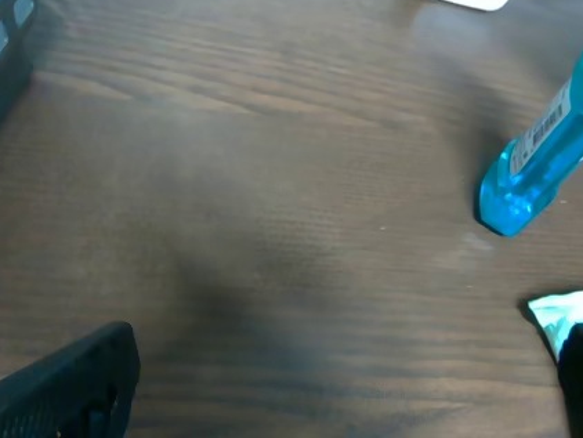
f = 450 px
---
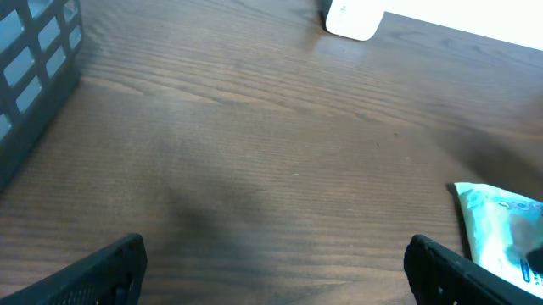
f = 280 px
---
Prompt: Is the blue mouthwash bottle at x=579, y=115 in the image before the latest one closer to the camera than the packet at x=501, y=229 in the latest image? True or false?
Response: true

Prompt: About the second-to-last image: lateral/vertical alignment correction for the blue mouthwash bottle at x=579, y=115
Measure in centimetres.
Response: 11.2 centimeters to the right, 1.0 centimeters up

